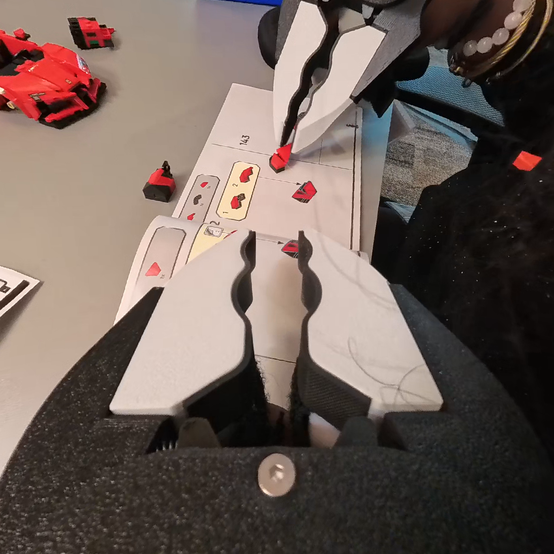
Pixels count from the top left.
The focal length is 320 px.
Q1. Estimate the camera's range to the point at x=285, y=76.
A1. The point at x=285, y=76 sits about 8.5 inches away.

Q2. How far is the point at x=118, y=423 from where the picture was taken?
A2. That's 2.5 inches.

Q3. Looking at this photo, would you say the point at x=94, y=163 is nearer to the camera than the point at x=526, y=403? Answer yes or no.
A3. no

Q4. How much more distant from the viewpoint is the point at x=402, y=171 than the point at x=297, y=21?
A4. Close to 42.3 inches.

Q5. How far away does the point at x=24, y=533 sit from the point where this was shot?
A5. 2.0 inches, roughly.

